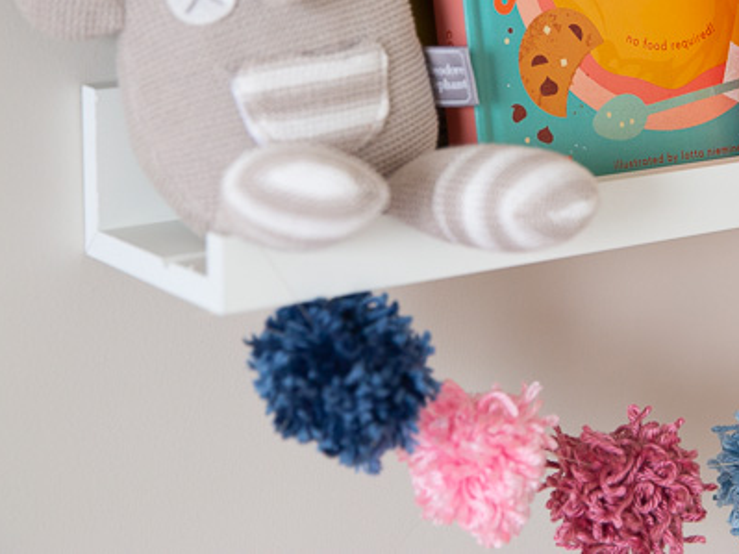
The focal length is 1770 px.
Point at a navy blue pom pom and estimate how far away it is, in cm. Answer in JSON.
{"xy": [345, 377], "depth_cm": 72.3}
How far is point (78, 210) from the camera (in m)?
0.825
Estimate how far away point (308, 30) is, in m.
0.759
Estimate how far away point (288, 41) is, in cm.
75.4
